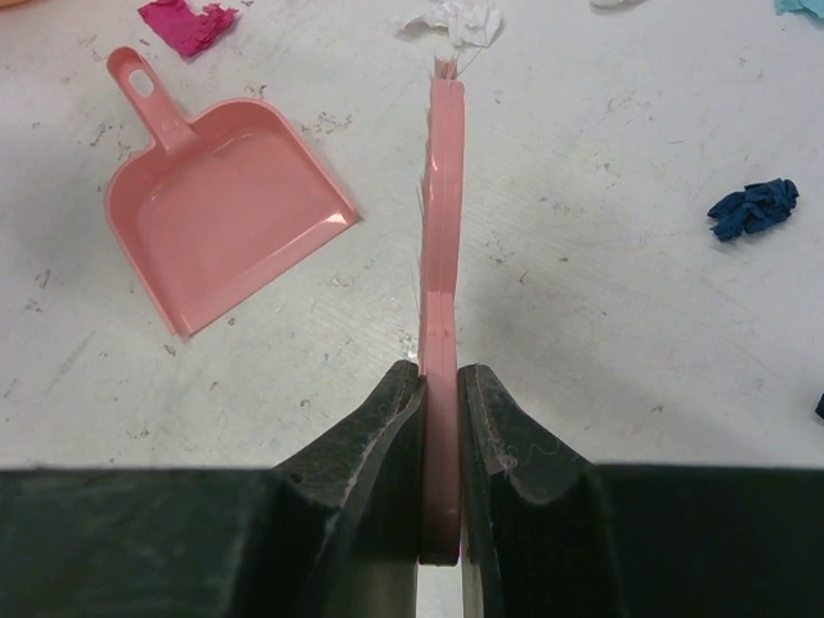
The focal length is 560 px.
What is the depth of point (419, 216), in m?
0.378
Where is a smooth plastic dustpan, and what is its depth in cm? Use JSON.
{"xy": [225, 200], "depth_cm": 40.1}
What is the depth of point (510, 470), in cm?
7.8
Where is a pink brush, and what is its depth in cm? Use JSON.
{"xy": [442, 180], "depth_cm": 16.2}
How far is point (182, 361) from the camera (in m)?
0.364
